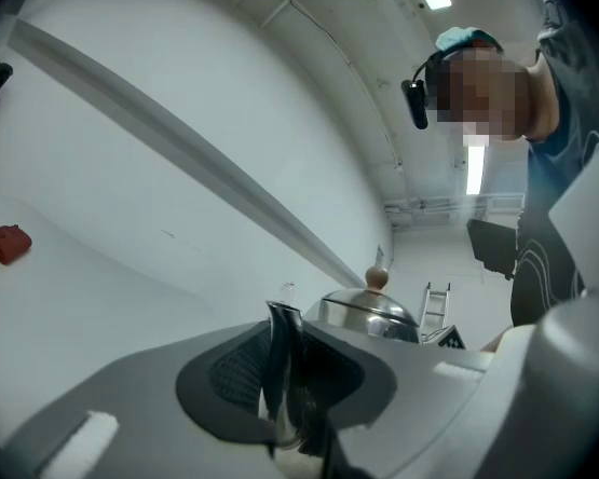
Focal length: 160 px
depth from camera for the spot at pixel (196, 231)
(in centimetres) 79 cm from the camera.
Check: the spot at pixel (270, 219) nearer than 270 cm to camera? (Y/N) Y
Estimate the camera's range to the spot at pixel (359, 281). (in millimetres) Depth: 2051 mm.
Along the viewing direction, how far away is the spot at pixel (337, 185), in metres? 1.58 m.
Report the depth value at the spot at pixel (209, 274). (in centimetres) The spot at pixel (209, 274) sits about 84 cm away.
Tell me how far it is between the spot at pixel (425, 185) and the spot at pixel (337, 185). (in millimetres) They're about 1894 mm apart.
